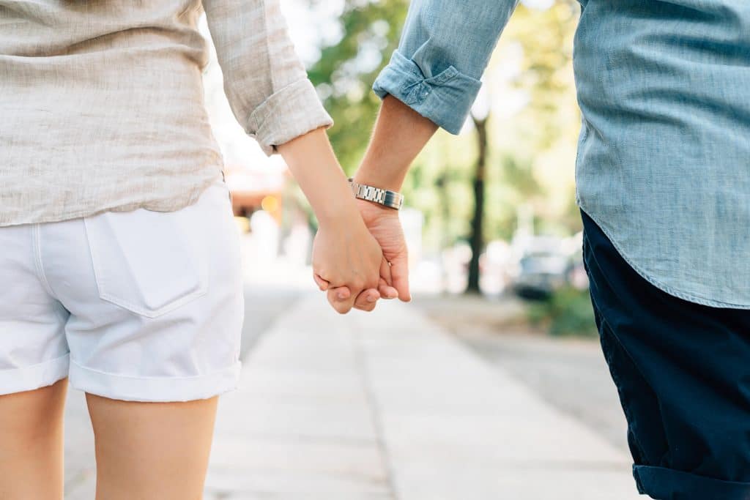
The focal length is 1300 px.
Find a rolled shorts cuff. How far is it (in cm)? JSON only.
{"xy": [154, 385], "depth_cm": 135.7}
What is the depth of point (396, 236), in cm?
181.8
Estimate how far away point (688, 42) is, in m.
1.377
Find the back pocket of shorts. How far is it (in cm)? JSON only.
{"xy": [147, 259], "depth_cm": 135.7}
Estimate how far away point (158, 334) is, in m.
1.362
